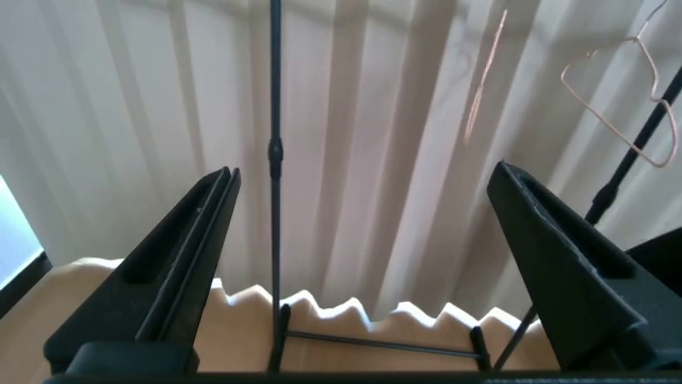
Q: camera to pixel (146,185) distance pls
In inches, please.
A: I'd say 46.4 in.
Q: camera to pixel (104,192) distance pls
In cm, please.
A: Its depth is about 122.3 cm.
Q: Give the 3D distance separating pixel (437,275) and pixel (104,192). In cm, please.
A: About 121.9 cm, straight-line.
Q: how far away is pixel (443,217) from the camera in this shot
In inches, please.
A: 45.2 in.
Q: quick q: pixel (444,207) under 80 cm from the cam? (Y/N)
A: N
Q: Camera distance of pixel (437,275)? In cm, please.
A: Estimated at 127.5 cm.
